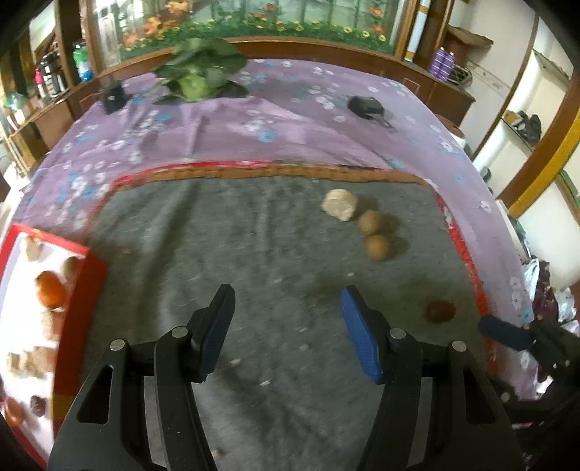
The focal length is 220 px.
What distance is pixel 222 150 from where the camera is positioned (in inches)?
9.07

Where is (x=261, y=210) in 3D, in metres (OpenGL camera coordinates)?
(-0.022, 0.022, -0.189)

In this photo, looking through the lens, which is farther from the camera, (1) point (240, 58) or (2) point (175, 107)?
(2) point (175, 107)

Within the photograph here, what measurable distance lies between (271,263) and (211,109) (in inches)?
9.97

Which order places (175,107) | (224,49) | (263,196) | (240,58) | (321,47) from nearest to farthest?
(263,196)
(224,49)
(240,58)
(175,107)
(321,47)

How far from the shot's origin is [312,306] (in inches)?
6.00

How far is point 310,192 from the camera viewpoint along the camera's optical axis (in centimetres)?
20.4

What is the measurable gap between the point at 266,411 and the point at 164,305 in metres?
0.102

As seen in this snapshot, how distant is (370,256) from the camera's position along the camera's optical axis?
17.7 centimetres

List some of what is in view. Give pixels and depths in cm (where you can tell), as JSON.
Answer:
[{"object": "grey mat", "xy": [254, 254], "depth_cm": 16.9}, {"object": "pale lumpy fruit", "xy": [340, 205], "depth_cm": 18.2}, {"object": "dark red fruit", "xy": [439, 311], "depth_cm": 14.1}, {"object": "red-rimmed white tray", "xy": [78, 290]}]

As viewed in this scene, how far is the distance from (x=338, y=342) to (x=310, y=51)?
1.278 meters

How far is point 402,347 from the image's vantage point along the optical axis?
0.216 ft

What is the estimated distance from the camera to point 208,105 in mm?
278

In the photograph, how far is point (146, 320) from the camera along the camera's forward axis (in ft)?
0.430

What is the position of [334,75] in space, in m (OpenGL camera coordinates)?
(0.110, 0.380, -0.419)

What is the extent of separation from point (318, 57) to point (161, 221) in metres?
1.231

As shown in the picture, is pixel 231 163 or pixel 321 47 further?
pixel 321 47

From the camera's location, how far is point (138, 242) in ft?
0.531
